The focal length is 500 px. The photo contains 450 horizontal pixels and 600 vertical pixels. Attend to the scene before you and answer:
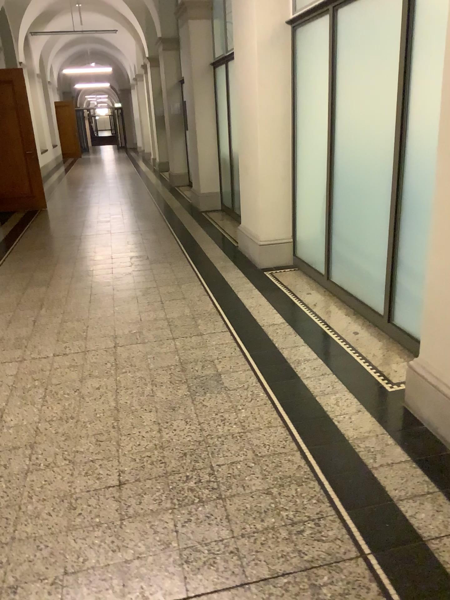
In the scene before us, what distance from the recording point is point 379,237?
130 inches

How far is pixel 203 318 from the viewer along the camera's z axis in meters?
3.81

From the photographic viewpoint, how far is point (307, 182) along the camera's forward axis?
4.70 meters

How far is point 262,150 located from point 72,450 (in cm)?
335

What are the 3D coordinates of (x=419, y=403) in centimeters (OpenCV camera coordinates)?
(93, 50, 239)

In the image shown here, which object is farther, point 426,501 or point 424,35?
point 424,35

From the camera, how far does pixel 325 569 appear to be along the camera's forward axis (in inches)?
65.9

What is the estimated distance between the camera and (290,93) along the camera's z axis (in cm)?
460

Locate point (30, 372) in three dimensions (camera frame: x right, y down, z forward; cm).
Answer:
(-123, 47, 314)

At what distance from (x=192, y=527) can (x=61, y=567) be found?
0.47m

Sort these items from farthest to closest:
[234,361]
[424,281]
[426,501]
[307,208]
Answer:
1. [307,208]
2. [234,361]
3. [424,281]
4. [426,501]

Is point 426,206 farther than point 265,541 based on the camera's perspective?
Yes

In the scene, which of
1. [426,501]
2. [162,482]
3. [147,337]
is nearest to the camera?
[426,501]

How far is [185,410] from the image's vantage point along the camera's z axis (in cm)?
263

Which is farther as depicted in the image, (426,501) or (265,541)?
(426,501)

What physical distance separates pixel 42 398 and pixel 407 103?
8.82 ft

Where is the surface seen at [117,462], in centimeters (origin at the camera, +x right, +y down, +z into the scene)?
(-49, 74, 226)

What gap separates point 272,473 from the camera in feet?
7.02

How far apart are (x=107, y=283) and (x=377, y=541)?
11.5ft

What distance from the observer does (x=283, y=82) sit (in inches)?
174

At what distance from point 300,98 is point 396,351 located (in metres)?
2.70

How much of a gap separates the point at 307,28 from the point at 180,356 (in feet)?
10.3

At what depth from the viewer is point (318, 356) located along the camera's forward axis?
123 inches
